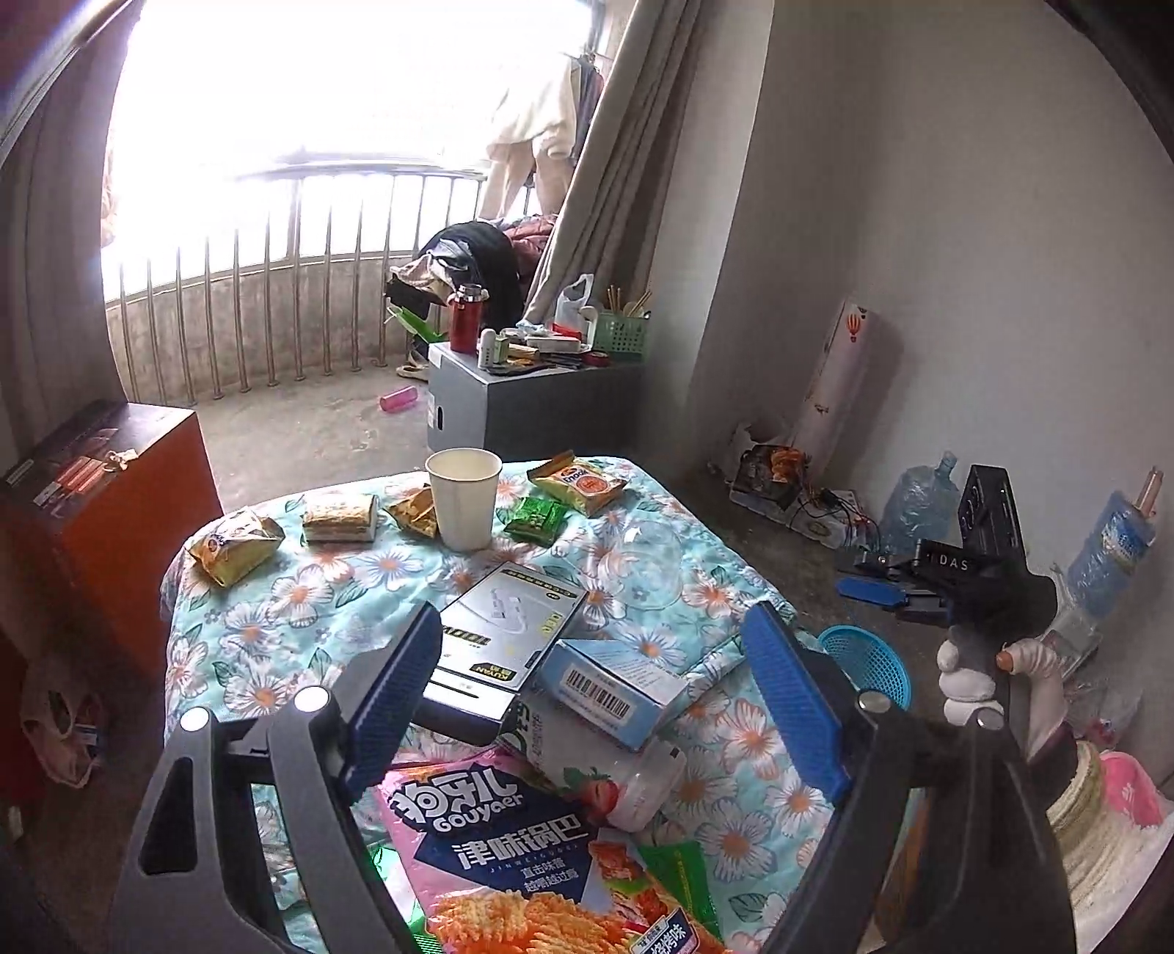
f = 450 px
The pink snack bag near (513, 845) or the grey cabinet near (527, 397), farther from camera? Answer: the grey cabinet
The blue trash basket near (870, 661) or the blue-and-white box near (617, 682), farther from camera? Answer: the blue trash basket
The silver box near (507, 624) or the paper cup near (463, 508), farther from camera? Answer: the paper cup
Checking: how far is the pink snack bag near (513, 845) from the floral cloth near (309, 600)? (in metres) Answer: approx. 0.262 m
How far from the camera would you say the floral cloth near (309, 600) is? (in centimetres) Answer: approx. 32.8 cm
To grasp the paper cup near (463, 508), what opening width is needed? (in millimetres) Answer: approx. 58 mm
